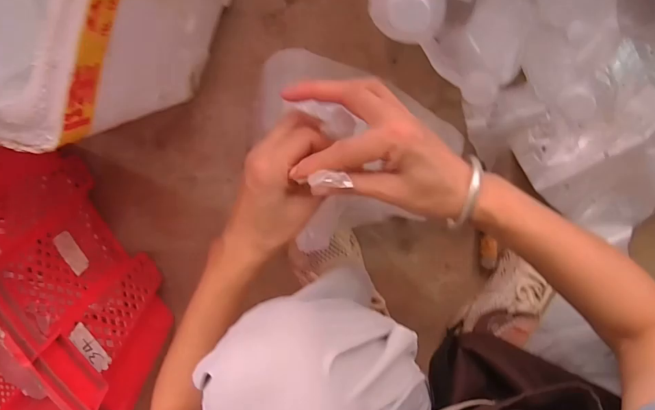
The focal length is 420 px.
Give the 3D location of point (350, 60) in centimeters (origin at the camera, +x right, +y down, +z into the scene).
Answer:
(2.6, -17.8, 49.7)

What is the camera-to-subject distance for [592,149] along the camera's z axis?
49.4 cm

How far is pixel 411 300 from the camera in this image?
0.610m

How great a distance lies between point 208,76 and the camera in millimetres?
520

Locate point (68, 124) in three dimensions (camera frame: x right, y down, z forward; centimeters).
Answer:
(-17.5, -6.1, 24.4)

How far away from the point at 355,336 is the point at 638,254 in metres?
0.593

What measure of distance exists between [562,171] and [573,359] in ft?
0.850

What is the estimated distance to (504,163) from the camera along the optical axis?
0.543 m

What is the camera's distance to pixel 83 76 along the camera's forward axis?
240 millimetres

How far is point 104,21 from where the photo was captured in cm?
24.1

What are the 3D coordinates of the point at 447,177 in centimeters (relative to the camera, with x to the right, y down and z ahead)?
(7.9, -1.9, 27.1)

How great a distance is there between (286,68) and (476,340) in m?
0.339

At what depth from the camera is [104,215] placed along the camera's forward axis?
575mm

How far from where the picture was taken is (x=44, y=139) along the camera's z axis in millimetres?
245

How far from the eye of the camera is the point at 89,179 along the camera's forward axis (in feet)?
1.816

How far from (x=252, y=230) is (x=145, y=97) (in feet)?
0.562
